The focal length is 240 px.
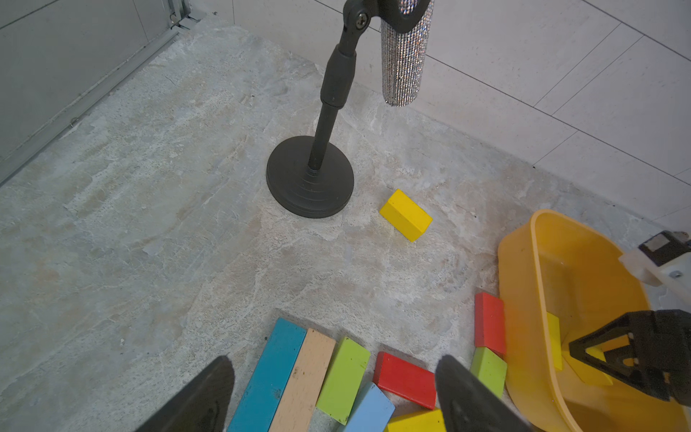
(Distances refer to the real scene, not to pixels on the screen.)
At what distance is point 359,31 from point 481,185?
1.036ft

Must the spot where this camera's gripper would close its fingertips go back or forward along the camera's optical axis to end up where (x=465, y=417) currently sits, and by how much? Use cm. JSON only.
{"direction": "back", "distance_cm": 2.3}

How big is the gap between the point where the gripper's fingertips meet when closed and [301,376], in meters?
0.132

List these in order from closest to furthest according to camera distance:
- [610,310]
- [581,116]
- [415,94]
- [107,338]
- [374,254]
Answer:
[107,338] < [415,94] < [374,254] < [610,310] < [581,116]

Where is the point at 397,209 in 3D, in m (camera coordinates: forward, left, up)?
(0.291, -0.074, 0.018)

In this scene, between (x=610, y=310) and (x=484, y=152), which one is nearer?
(x=610, y=310)

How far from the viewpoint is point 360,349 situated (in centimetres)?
22.4

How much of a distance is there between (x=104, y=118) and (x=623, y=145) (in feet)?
2.482

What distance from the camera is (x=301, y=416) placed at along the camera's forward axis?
193mm

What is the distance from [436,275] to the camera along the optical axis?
0.971ft

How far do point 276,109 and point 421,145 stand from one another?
0.230 m

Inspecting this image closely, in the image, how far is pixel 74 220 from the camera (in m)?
0.221

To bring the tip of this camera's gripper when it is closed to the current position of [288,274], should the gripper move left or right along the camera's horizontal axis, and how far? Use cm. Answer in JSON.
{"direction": "left", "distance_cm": 5.0}

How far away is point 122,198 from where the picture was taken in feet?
0.785

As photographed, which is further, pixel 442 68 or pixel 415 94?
pixel 442 68

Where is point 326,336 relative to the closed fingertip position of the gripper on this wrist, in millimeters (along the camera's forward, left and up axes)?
(127, 9, -45)

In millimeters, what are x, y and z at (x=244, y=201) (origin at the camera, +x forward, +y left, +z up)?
(271, 103, 25)

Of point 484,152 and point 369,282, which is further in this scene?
point 484,152

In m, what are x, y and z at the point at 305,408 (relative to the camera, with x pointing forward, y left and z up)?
(0.195, 0.025, -0.138)

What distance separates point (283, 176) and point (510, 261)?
296mm

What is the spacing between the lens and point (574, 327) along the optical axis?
317 mm

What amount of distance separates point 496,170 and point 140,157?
1.664 ft

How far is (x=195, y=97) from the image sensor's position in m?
0.314

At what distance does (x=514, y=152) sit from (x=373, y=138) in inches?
11.90

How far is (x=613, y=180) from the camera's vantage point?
0.461 metres

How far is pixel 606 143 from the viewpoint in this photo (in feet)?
1.351

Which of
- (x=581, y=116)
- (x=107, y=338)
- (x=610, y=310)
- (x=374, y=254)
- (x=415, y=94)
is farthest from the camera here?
(x=581, y=116)
